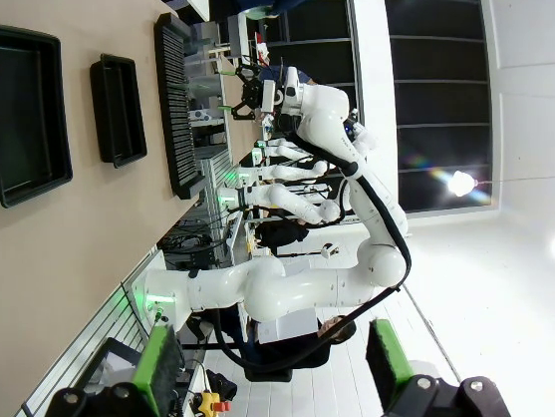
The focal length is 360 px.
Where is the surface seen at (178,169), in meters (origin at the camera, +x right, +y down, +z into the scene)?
(-0.252, -0.101, 0.893)

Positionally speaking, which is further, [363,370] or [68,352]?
[363,370]

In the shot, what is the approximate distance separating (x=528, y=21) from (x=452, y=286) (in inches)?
159.03

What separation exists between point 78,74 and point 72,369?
534mm

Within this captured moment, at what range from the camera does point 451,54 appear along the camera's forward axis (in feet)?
16.772

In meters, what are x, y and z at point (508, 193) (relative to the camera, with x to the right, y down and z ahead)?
(3.854, -0.276, 5.142)

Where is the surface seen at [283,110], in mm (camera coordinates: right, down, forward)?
(16, -254, 909)

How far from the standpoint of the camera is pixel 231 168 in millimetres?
2352

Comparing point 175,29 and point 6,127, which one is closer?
point 6,127

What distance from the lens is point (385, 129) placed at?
18.182 feet

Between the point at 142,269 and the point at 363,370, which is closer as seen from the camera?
the point at 142,269

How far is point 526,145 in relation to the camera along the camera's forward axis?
14.892 feet

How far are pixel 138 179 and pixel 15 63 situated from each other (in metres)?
0.392

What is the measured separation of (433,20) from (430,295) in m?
4.320

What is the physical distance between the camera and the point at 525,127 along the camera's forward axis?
449.6 centimetres

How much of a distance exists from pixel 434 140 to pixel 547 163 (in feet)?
6.447

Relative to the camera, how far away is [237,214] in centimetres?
218.5

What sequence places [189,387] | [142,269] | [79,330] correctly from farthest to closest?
[189,387] → [142,269] → [79,330]

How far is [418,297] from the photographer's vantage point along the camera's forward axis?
393.1 centimetres

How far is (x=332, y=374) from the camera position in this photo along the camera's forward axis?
304.5cm

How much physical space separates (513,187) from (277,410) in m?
4.938

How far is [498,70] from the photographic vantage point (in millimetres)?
4902

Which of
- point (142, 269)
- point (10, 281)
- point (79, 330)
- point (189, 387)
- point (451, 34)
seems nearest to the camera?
point (10, 281)
